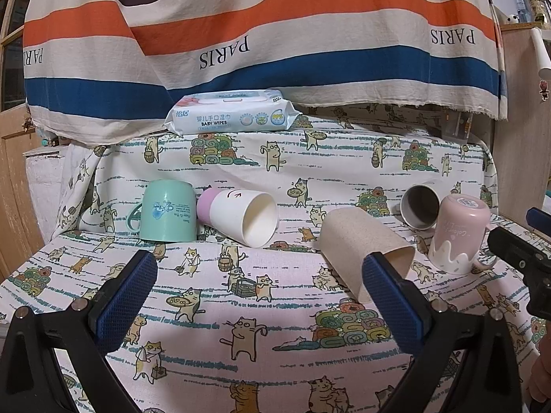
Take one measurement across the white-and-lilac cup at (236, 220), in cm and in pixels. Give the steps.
Physical size ≈ 6.9 cm
Edges: (235, 240), (239, 189)
Apparent size = √((239 − 235)² + (240 − 189)²) = 51 px
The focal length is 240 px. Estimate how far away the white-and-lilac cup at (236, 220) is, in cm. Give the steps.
Distance = focal length × physical size ÷ apparent size = 240 × 6.9 ÷ 51 = 32.5 cm
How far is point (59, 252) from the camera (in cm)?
27.6
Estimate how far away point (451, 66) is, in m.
0.359
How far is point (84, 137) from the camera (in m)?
0.334
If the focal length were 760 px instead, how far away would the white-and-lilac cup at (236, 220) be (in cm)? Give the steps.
Distance = focal length × physical size ÷ apparent size = 760 × 6.9 ÷ 51 = 102.8 cm
